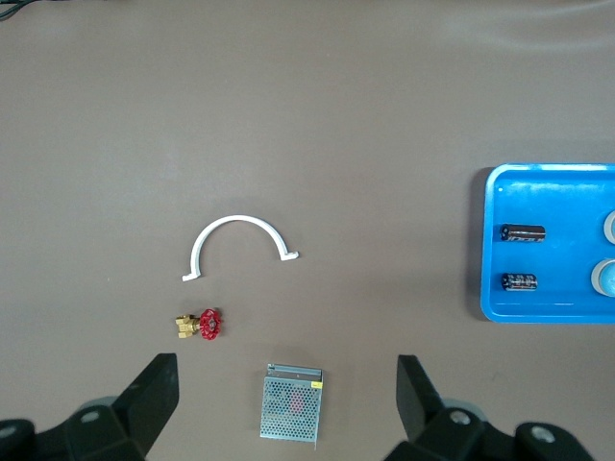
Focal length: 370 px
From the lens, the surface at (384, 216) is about sixty-four centimetres away.
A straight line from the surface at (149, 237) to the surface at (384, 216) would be forty-one centimetres long.
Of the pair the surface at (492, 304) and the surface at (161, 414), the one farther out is the surface at (492, 304).
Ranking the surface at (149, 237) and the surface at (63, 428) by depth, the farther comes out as the surface at (149, 237).
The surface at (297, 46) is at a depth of sixty-two centimetres.
